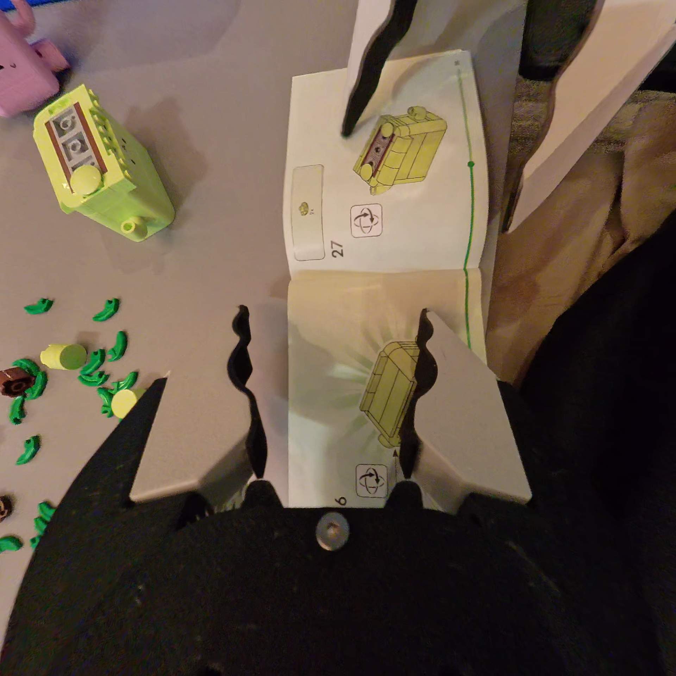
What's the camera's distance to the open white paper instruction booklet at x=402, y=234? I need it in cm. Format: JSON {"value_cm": 16.0}
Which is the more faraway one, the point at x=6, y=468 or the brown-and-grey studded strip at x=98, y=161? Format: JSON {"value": "point at x=6, y=468"}
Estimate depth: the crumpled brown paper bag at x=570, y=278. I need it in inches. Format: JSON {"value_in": 6.1}
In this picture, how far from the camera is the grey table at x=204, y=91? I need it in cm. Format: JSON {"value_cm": 19.0}
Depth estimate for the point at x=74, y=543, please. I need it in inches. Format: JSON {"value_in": 2.0}
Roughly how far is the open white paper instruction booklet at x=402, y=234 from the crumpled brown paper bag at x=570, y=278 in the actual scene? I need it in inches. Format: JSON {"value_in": 3.7}
